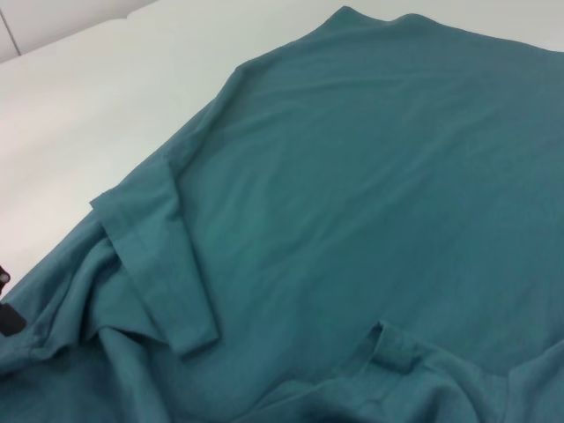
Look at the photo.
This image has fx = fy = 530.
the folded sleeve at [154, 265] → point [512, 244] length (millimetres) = 265
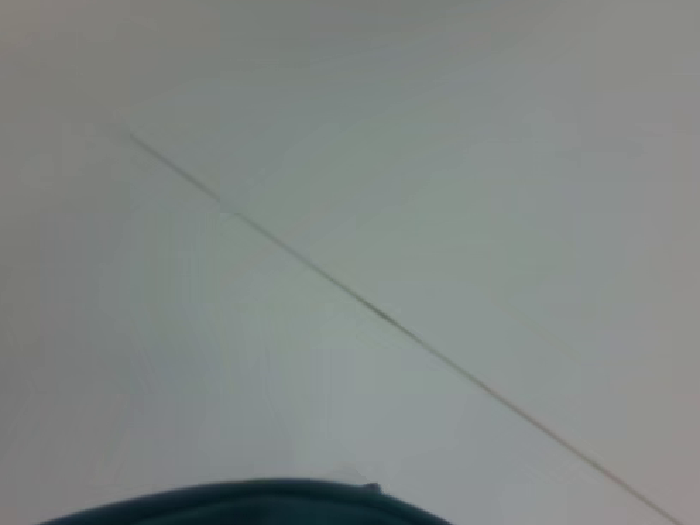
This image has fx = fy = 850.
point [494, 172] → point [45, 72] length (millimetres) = 247
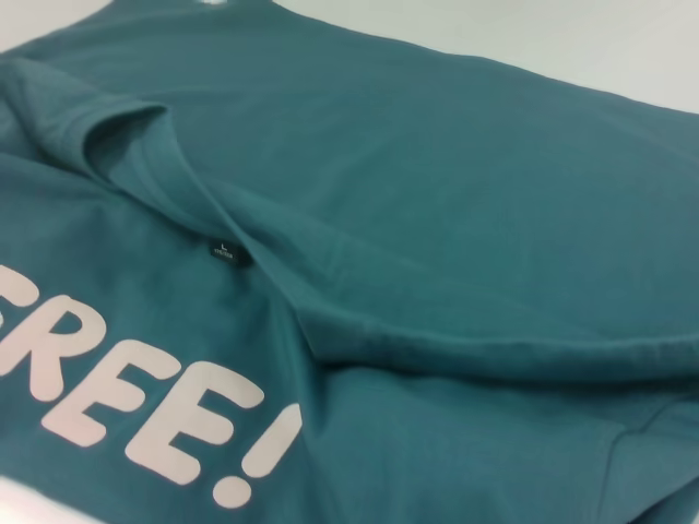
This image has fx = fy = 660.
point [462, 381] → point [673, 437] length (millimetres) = 89
